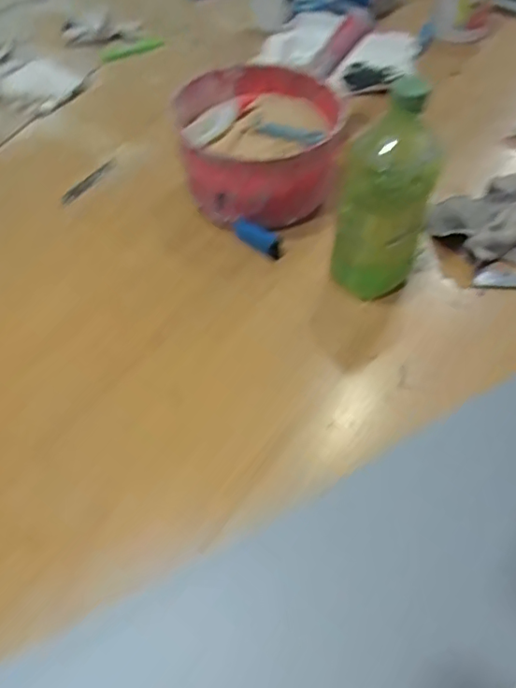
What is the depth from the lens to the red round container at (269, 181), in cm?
63.0
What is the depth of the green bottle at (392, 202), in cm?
49.4
